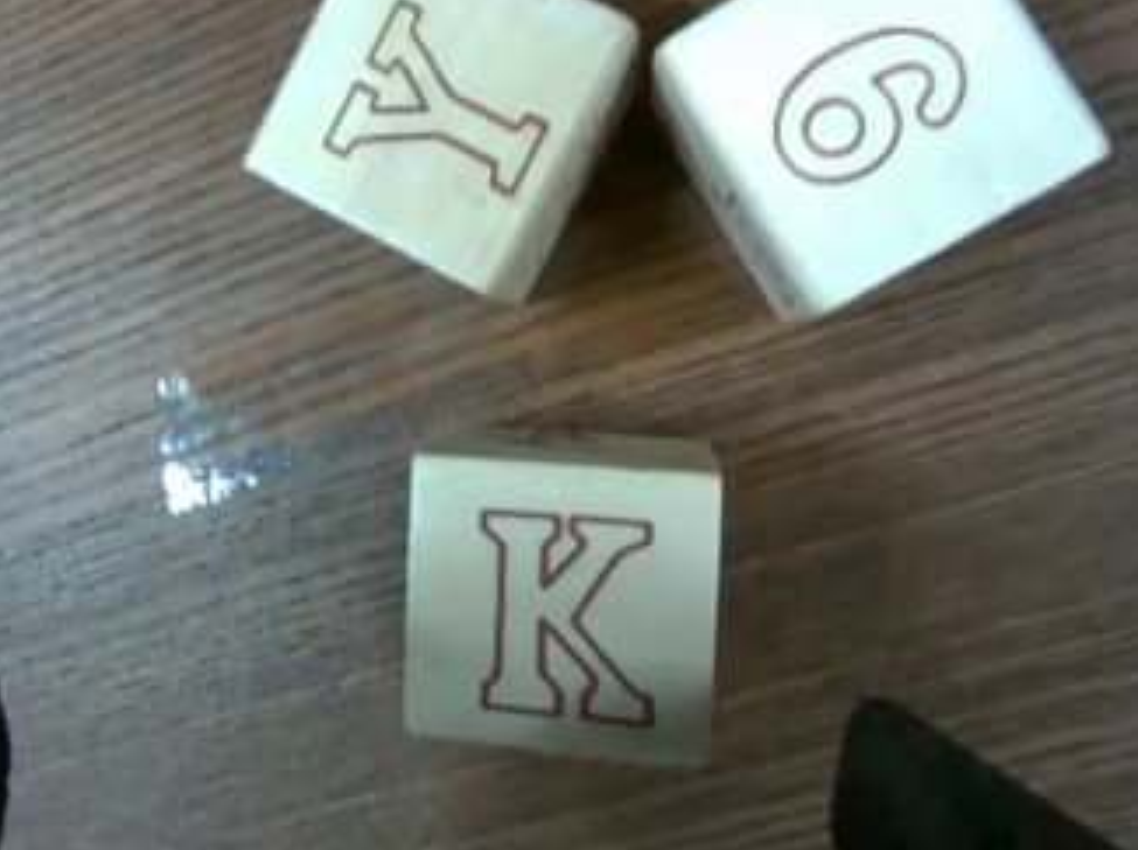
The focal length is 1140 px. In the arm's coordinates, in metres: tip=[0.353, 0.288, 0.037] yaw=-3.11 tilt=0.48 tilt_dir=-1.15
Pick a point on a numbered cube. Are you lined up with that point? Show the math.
Numbered cube: at (877, 113)
Going straight down, the gripper lands at: (451, 693)
Gap right in the image ~ 0.039 m
Gap up in the image ~ 0.056 m
Image right, in the arm's axes = (cos(yaw), sin(yaw)) = (cos(-3.11), sin(-3.11)) = (-1.000, -0.032)
Image up, in the arm's axes = (-sin(yaw), cos(yaw)) = (0.032, -1.000)
Move = gap right * image right + gap up * image up = 0.039 * (-1.000, -0.032) + 0.056 * (0.032, -1.000) = (-0.037, -0.057) m
Goal = tip + move = (0.353, 0.288) + (-0.037, -0.057) = (0.316, 0.231) m
Distance to move = sqrt((-0.037)**2 + (-0.057)**2) = 0.068 m
Lined up (within 0.02 m)? 0.068 >= 0.02, so no
